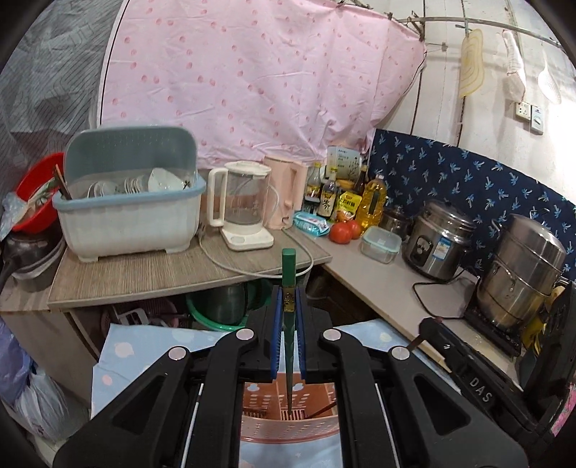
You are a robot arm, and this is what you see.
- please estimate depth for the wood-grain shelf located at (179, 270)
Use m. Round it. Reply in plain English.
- The wood-grain shelf located at (179, 270) is at a depth of 0.48 meters.
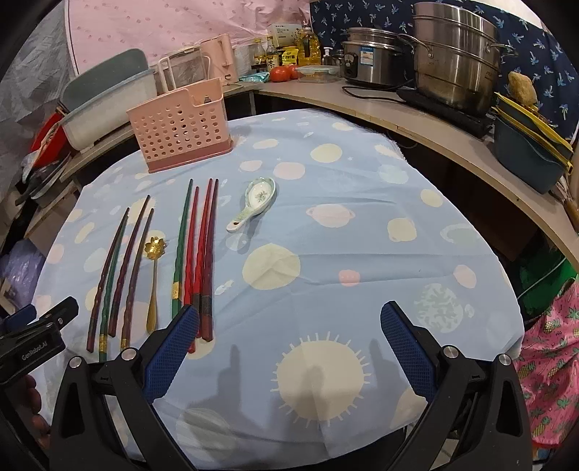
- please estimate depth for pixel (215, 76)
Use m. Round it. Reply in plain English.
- Pixel (215, 76) is at a depth of 0.71 meters.
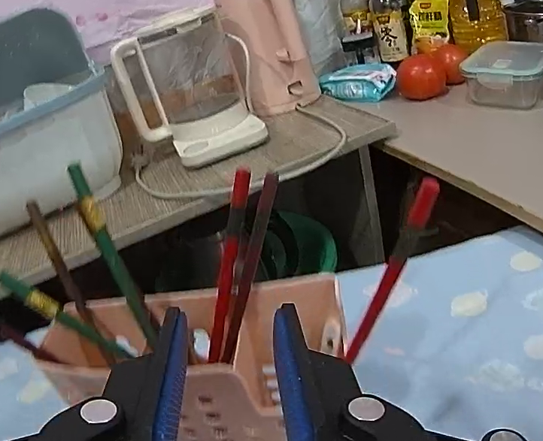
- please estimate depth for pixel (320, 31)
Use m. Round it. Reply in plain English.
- Pixel (320, 31) is at a depth of 0.99 meters.
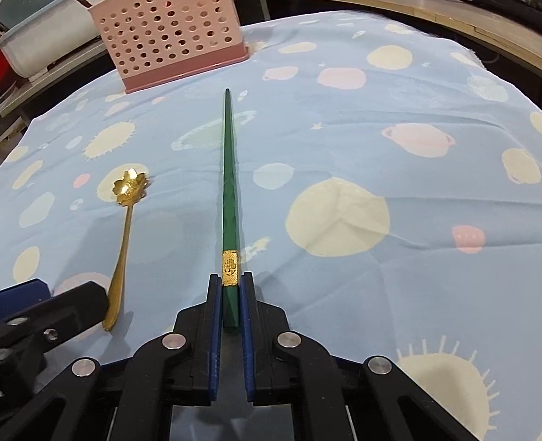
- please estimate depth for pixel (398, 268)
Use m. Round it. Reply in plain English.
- Pixel (398, 268) is at a depth of 0.12 meters.
